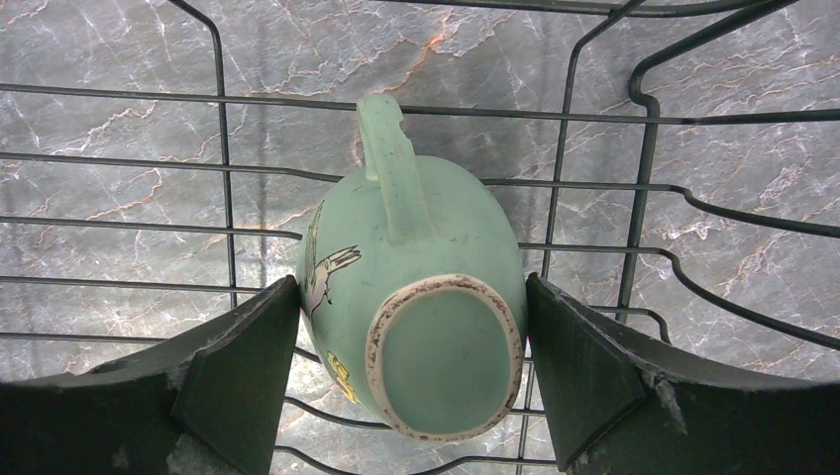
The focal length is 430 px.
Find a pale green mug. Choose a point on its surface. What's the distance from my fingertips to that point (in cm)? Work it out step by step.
Where the fingertips would meet: at (413, 287), depth ≈ 15.0 cm
Pale green mug: at (412, 276), depth ≈ 10.7 cm
Ahead = object depth - fingertip depth = 10.7 - 15.0 = -4.3 cm
Right of the fingertips ≈ 0.0 cm
Down from the fingertips ≈ -0.7 cm
Straight-line distance = √(ahead² + right² + down²) = √((-4.3)² + 0.0² + (-0.7)²) = 4.4 cm
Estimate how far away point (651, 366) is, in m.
0.072
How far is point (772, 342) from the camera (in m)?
0.210
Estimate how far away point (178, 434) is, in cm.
7.0
